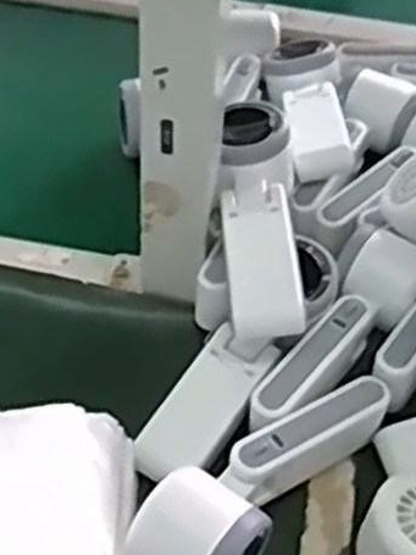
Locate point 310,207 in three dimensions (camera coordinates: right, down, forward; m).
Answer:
(0.069, -0.047, 0.636)

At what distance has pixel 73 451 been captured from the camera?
486 mm

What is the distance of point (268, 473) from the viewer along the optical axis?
49.0cm

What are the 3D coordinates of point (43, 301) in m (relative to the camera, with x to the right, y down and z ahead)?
(-0.103, 0.015, 0.590)

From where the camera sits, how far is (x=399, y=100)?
0.695m

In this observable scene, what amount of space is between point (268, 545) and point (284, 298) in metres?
0.132

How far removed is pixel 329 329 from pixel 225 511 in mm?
138

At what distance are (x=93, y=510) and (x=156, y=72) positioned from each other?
22.2cm

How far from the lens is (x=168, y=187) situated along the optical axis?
53.6 centimetres

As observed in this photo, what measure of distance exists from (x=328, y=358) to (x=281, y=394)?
0.039 metres

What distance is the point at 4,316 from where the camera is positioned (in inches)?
22.84

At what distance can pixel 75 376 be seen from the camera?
54.9 cm

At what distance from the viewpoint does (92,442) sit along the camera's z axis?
1.621ft

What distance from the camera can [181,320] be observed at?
1.911 feet

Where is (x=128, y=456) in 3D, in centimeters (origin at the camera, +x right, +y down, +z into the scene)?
(-4.3, 9.6, 51.0)

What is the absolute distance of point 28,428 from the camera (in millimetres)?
491

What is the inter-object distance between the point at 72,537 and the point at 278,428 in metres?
0.120

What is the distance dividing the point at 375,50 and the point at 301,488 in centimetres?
39.0
